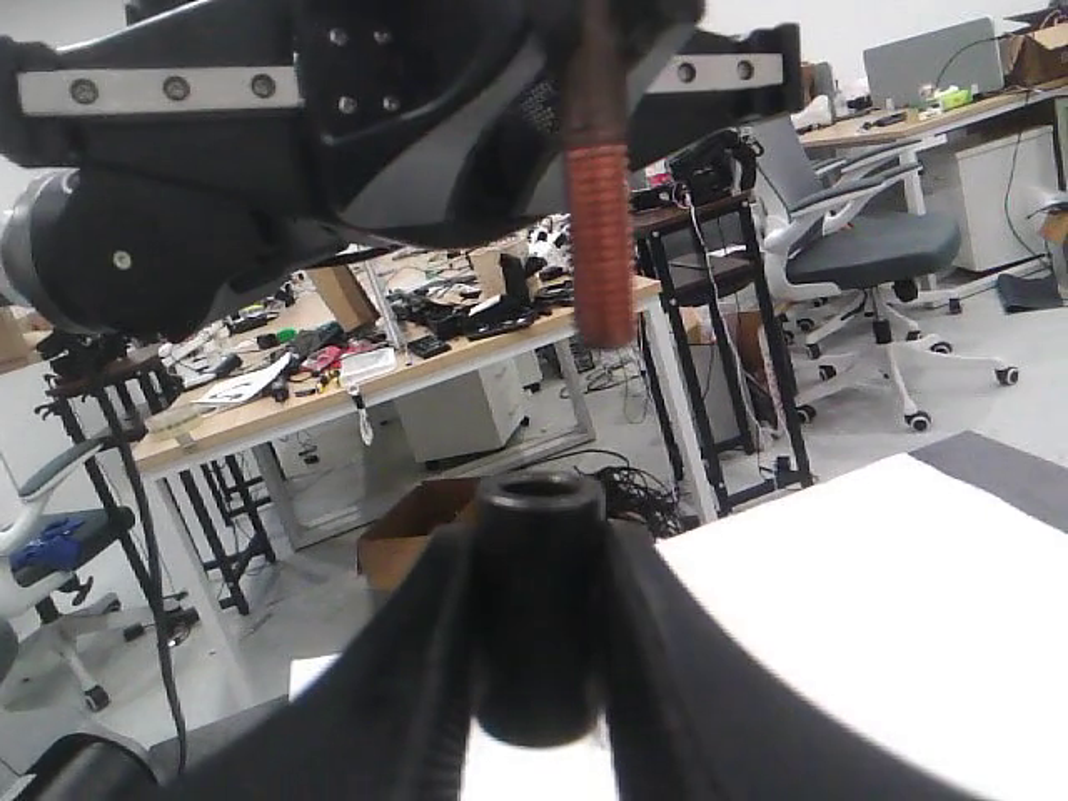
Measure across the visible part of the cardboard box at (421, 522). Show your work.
Actual size ≈ 39.6 cm
Edge pixels: (364, 573), (472, 478)
Size in pixels = sqrt((472 - 364)^2 + (573 - 478)^2) = 144 px
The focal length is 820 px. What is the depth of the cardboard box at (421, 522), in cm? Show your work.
Distance from the camera = focal length * actual size / size in pixels = 820 * 39.6 / 144 = 225.5 cm
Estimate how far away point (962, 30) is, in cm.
336.1
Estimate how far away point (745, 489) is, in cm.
231.4
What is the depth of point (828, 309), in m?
3.177
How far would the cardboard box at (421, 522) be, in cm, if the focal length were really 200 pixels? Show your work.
Distance from the camera = focal length * actual size / size in pixels = 200 * 39.6 / 144 = 55.0 cm
